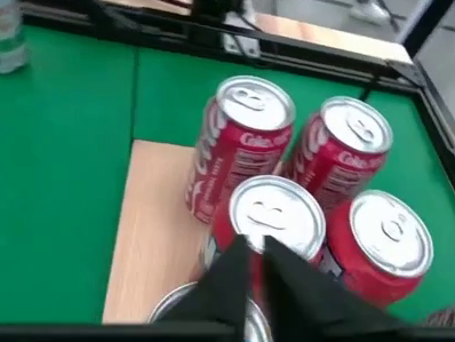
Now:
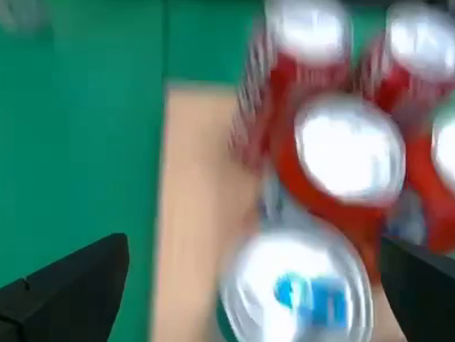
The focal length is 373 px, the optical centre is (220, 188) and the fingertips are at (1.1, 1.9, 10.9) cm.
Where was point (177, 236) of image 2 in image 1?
[127, 280]
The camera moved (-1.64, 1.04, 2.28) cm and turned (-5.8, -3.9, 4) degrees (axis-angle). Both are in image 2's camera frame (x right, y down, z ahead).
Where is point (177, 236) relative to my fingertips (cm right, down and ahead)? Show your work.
In image 1: (127, 280)
Lens distortion: small
Corrected for the turn = (127, 280) rotated by (5.8, 3.9, -4) degrees = (160, 245)
Parallax in x = 160 - 177 = -17 px
Pixels from centre = 160 - 220 = -60 px
Depth = (focal length * move right - pixels from centre * move ahead) / parallax = (373 * (-1.64) - (-60) * 2.28) / (-17) = (-611.72 - (-136.8)) / (-17) = -474.92 / (-17) = 27.9 cm
Right of the camera = (x - centre x) * depth / focal length = (177 - 220) * 27.9 / 373 = -3.2 cm
Down from the camera = (y - centre y) * depth / focal length = (236 - 188) * 27.9 / 373 = 3.6 cm
Offset = (right, down, depth) - fingertips = (-3.2, 3.6, 27.9) - (1.1, 1.9, 10.9) = (-4.3, 1.7, 17.0) cm
If I closed now, would that point be between the fingertips? no
